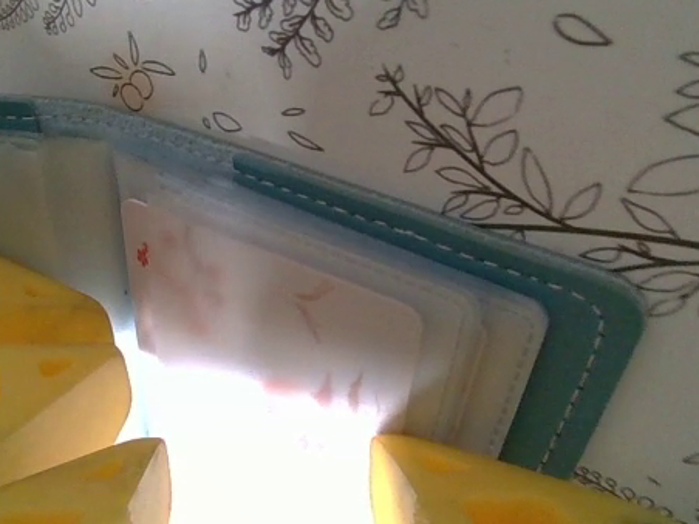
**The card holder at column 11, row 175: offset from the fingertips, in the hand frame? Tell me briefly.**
I'd say 51 mm to the left, 31 mm up and 44 mm forward.

